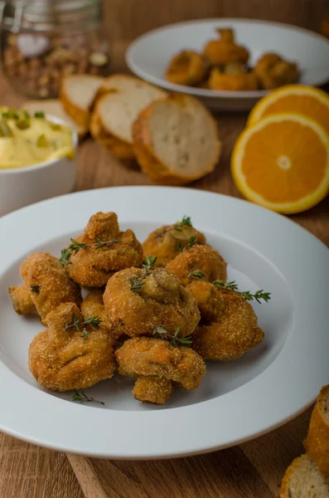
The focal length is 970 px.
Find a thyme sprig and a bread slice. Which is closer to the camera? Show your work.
Thyme sprig: pixel (233, 287), depth ≈ 59.0 cm
Bread slice: pixel (176, 140), depth ≈ 79.7 cm
Comparison: 59.0 < 79.7
Answer: thyme sprig
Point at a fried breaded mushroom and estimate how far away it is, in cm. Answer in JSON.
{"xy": [149, 303], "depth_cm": 54.3}
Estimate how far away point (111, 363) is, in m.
0.55
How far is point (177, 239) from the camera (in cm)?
62.8
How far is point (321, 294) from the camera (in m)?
0.60
